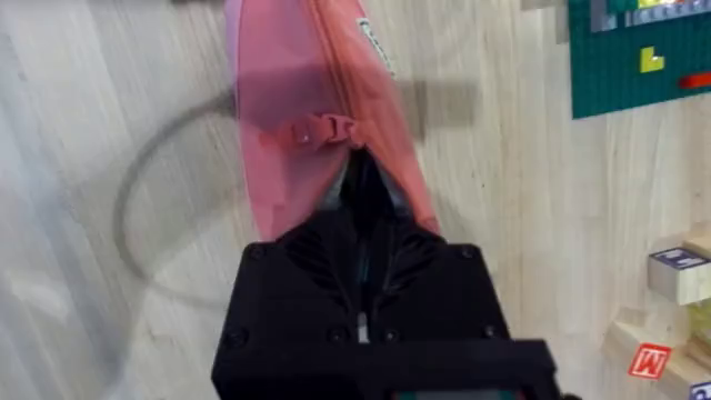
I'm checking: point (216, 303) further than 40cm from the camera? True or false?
False

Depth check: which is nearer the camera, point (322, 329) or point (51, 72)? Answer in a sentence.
Point (322, 329) is nearer the lens.

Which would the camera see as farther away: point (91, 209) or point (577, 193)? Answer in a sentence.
Point (577, 193) is the more distant one.

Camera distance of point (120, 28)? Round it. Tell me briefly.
Somewhere near 24cm.

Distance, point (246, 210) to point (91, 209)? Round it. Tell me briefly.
Just about 10cm.

